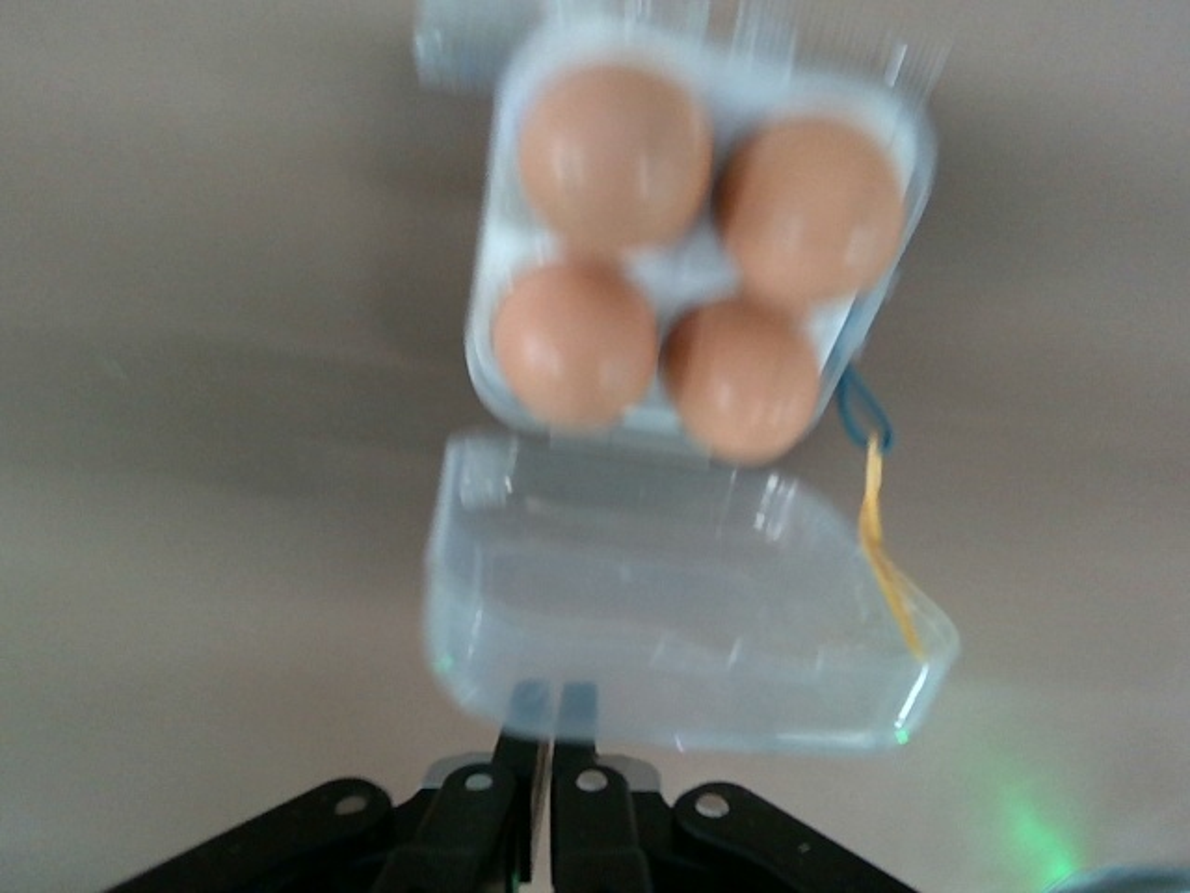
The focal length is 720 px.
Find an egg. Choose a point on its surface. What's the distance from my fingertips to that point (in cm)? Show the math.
Where the fingertips would meet: at (555, 727), depth ~ 16.4 cm
Egg: at (614, 153), depth ~ 15.2 cm
Ahead = object depth - fingertip depth = 15.2 - 16.4 = -1.2 cm
Right of the fingertips ~ 1.3 cm
Down from the fingertips ~ -12.6 cm
Straight-line distance = sqrt(ahead**2 + right**2 + down**2) = sqrt((-1.2)**2 + 1.3**2 + (-12.6)**2) = 12.7 cm
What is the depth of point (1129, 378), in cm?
25.9
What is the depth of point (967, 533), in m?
0.302
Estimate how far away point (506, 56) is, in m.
0.180
